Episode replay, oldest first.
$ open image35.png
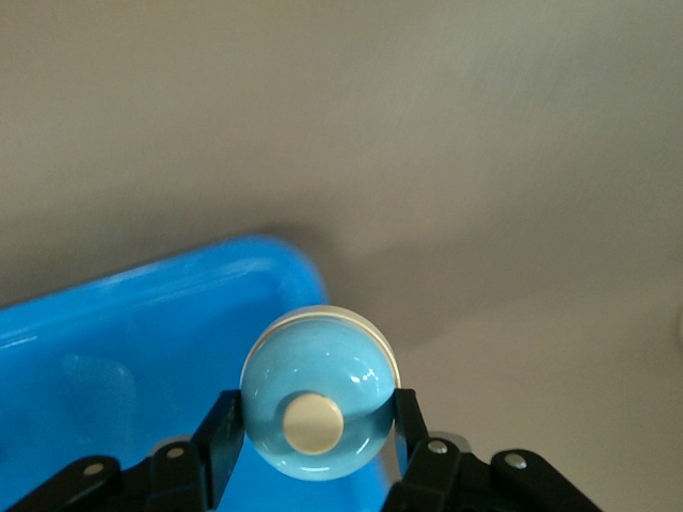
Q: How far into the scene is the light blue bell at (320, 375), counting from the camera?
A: 13.5 centimeters
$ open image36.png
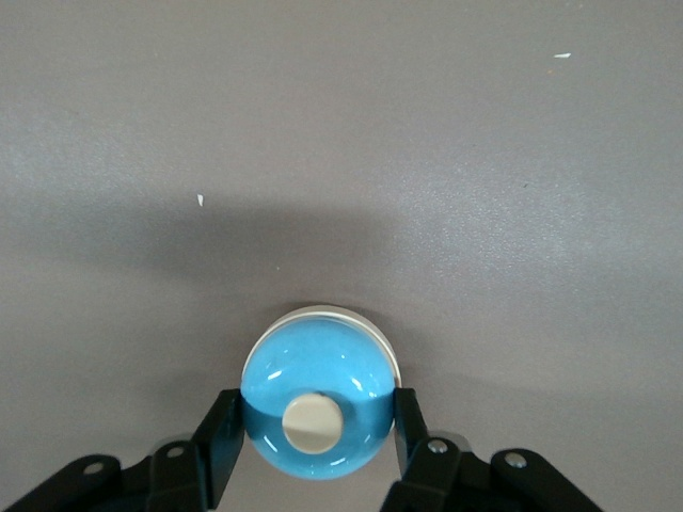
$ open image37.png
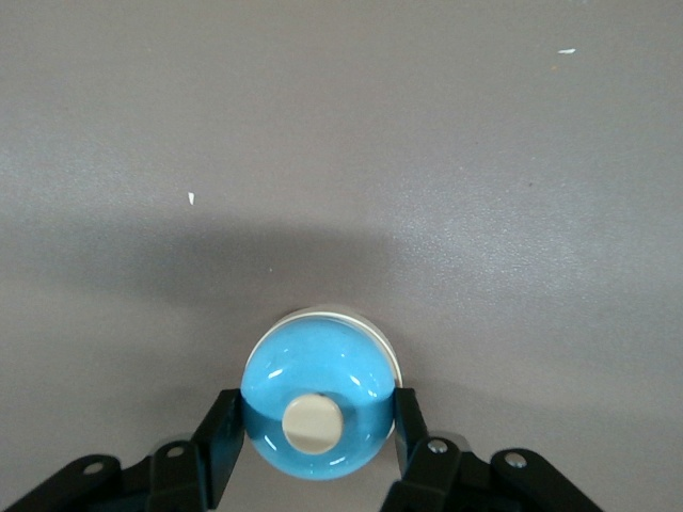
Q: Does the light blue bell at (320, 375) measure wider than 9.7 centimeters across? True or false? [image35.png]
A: false
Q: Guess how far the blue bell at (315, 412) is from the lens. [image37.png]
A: 12.8 centimeters
